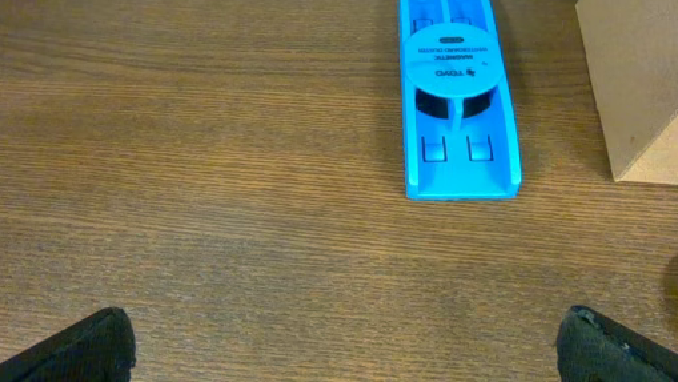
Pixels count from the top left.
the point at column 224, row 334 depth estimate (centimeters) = 19.2
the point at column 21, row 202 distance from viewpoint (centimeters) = 23.5
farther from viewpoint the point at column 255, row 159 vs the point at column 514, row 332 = point at column 255, row 159
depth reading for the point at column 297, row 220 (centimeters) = 21.6
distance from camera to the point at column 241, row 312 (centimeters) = 19.6
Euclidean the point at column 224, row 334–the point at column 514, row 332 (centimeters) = 12.4
